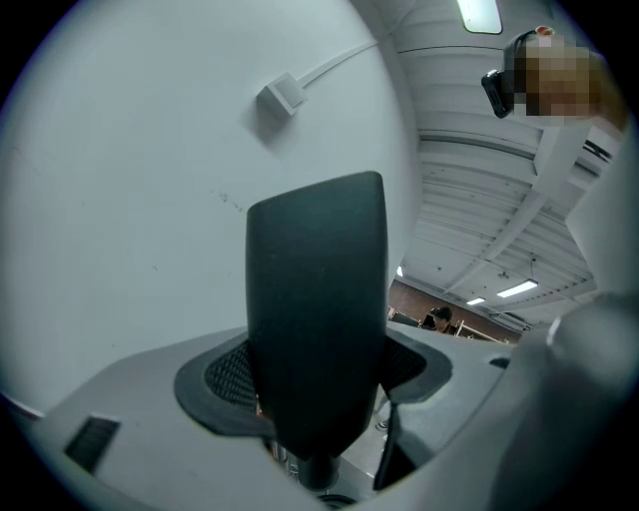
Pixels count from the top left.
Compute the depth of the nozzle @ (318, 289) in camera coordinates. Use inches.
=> 2.8 inches
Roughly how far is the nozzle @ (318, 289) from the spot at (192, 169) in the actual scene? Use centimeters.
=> 32.4 centimeters
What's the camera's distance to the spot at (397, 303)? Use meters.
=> 5.893 meters
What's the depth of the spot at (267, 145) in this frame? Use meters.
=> 0.293 meters
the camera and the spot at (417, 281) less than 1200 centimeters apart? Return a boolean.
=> true
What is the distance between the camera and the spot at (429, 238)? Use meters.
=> 2.764 meters
